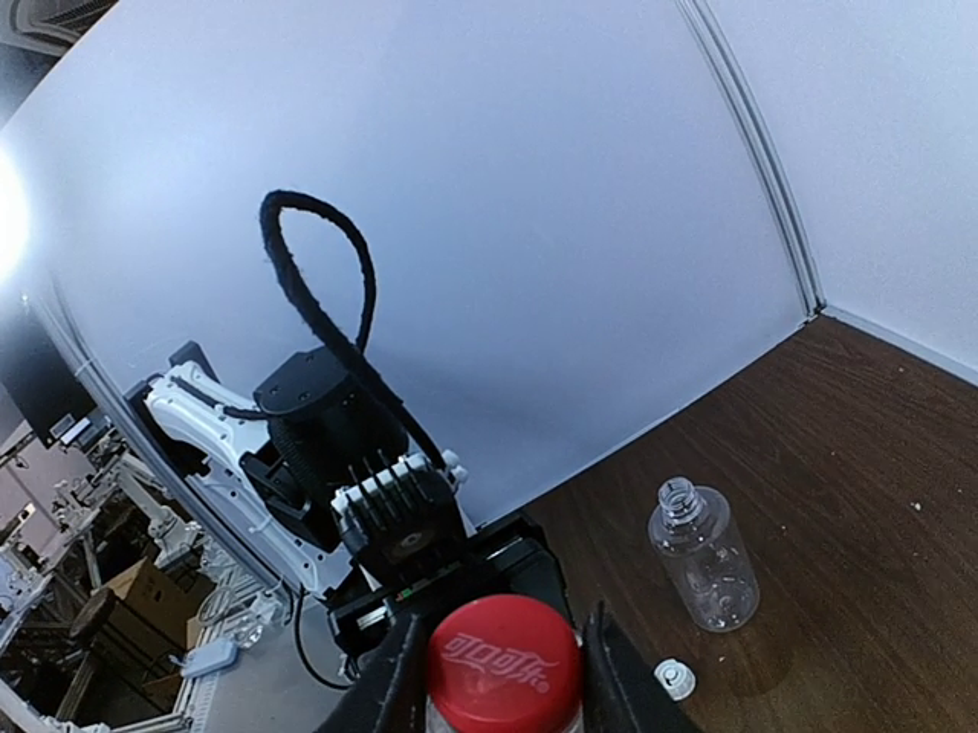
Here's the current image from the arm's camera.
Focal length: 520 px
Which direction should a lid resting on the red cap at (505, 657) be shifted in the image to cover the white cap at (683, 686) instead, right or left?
right
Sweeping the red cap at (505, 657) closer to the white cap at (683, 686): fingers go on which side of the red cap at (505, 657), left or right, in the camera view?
left
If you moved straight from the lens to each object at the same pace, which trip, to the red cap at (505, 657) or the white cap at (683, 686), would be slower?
the white cap
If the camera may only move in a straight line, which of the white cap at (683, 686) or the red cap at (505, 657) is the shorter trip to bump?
the red cap
